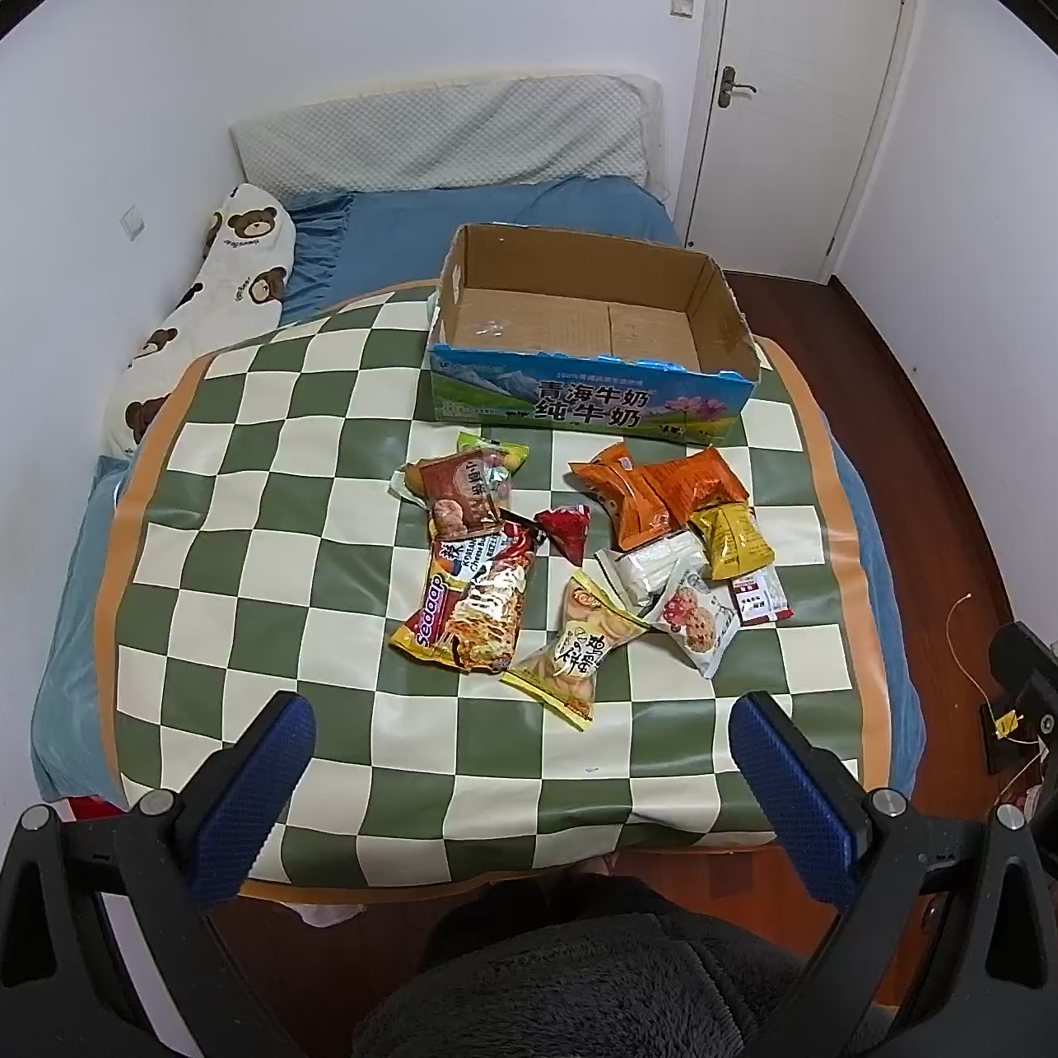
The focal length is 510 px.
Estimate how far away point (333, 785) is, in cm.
34.0
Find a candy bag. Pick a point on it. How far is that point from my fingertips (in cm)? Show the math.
Where the fingertips would meet: at (522, 675), depth ≈ 13.1 cm
Candy bag: at (559, 673), depth ≈ 37.8 cm
Forward = object depth - fingertip depth = 37.8 - 13.1 = 24.7 cm
Right of the fingertips ≈ 2.8 cm
Down from the fingertips ≈ 6.4 cm
Straight-line distance = sqrt(forward^2 + right^2 + down^2) = sqrt(24.7^2 + 2.8^2 + 6.4^2) = 25.7 cm
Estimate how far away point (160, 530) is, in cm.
43.4
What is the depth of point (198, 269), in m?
1.208
